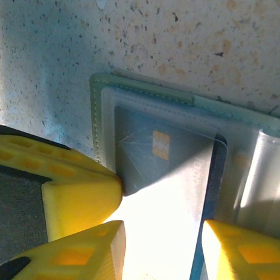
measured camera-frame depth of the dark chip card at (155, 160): 0.10 m
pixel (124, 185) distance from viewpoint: 0.12 m
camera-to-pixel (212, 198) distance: 0.08 m
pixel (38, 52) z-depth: 0.17 m
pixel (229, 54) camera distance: 0.07 m
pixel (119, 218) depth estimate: 0.14 m
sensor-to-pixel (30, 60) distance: 0.18 m
